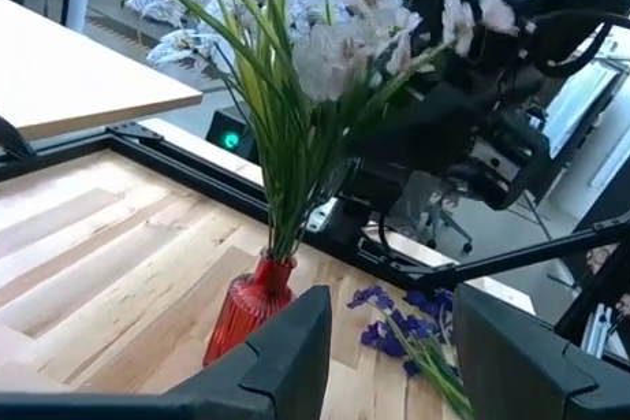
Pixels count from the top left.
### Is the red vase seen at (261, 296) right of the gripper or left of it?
left

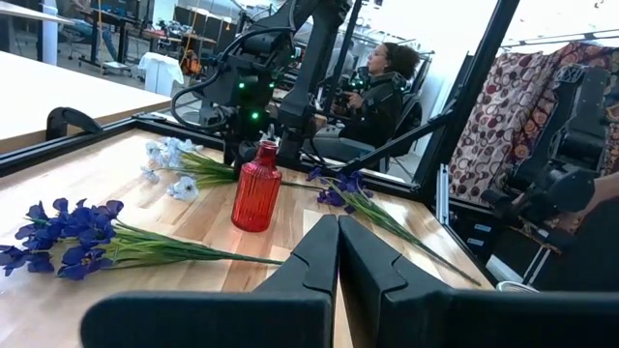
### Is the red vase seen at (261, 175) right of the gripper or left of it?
left

